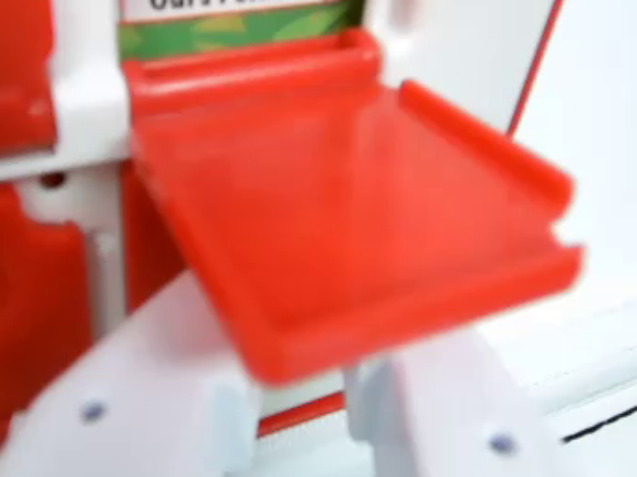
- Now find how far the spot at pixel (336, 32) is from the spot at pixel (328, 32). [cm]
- Best guess: 0.1 cm.
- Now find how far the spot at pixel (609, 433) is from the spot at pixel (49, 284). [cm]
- Best guess: 12.6 cm.
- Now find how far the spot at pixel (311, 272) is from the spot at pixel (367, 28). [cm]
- Best guess: 3.5 cm.
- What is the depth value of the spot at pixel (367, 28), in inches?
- Estimated at 2.5 in.
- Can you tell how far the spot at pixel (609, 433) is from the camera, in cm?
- The spot at pixel (609, 433) sits about 14.8 cm away.
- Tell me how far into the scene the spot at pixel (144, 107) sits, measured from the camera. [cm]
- Depth: 5.4 cm.
